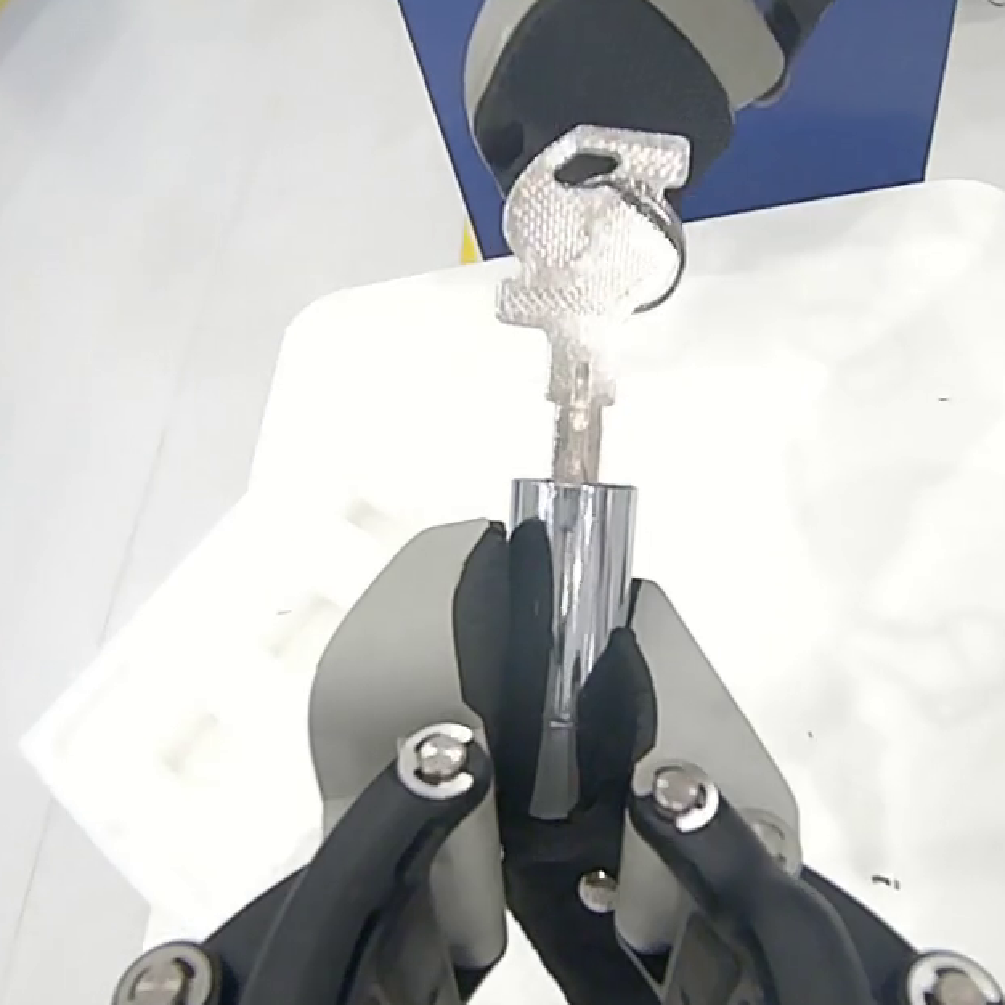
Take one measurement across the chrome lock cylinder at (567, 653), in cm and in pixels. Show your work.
Real size ~ 4.7 cm
Endpoints: (561, 818), (574, 483)
Apparent size = sqrt((574 - 561)**2 + (818 - 483)**2) = 335 px
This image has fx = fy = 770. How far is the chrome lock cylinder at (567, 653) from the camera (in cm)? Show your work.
Distance from the camera = focal length * real size / apparent size = 770 * 4.7 / 335 = 10.8 cm
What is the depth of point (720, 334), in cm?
55.8
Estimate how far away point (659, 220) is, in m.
0.116
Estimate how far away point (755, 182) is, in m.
0.651
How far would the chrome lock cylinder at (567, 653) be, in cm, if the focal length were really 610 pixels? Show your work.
Distance from the camera = focal length * real size / apparent size = 610 * 4.7 / 335 = 8.6 cm
